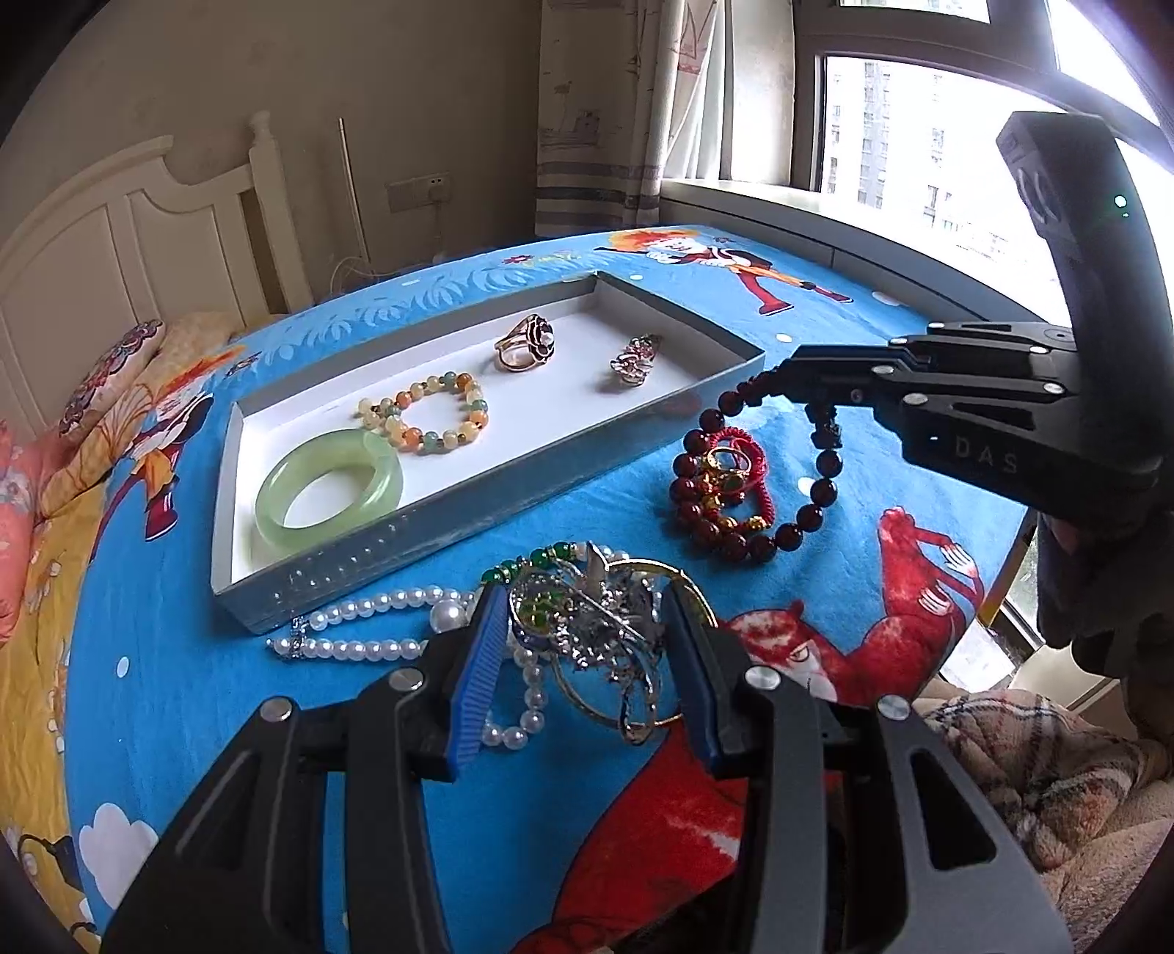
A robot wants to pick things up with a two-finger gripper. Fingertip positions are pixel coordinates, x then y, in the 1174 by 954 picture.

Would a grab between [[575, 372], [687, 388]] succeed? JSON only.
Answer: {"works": true}

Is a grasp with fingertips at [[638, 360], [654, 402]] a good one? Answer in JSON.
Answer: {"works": false, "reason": "blocked"}

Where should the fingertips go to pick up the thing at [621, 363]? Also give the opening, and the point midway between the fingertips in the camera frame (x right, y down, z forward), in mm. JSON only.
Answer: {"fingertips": [[596, 363], [668, 399]], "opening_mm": 59, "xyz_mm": [27, -61, 262]}

